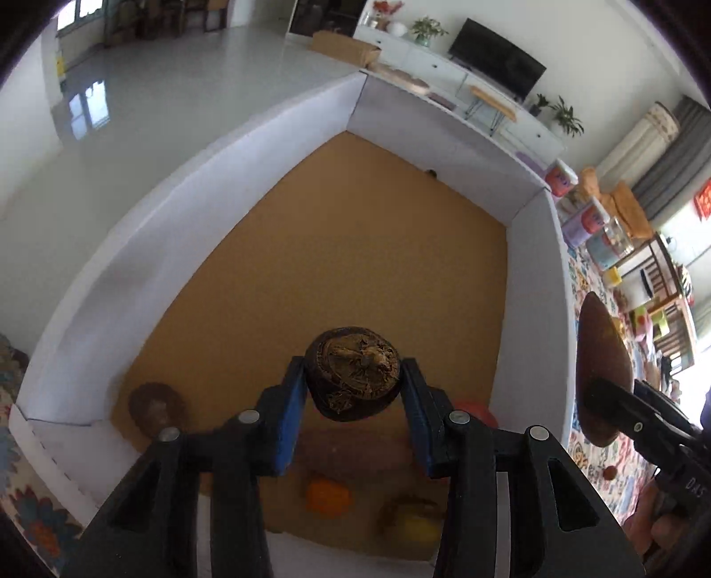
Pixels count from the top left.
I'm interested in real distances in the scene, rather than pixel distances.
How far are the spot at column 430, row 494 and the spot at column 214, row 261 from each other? Best guess: 26.6 centimetres.
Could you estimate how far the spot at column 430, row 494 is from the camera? About 17.5 centimetres from the camera.
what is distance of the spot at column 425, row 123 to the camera Its depth is about 29.9 centimetres.
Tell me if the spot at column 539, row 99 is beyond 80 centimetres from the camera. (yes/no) Yes
